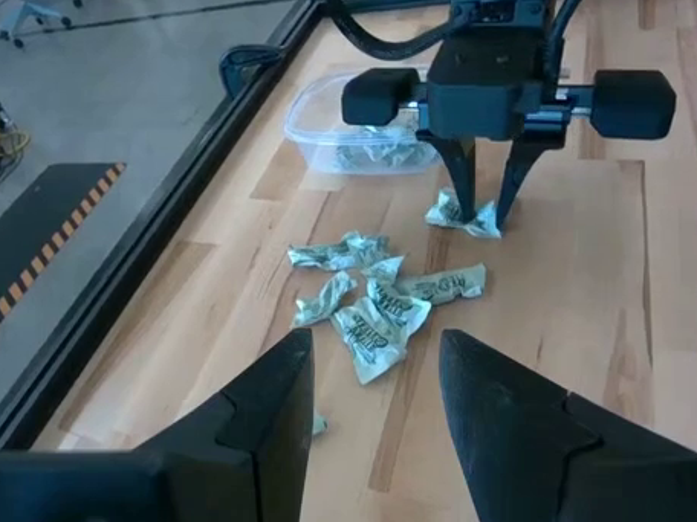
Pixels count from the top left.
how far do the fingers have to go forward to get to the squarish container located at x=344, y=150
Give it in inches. The squarish container located at x=344, y=150: 12.5in.
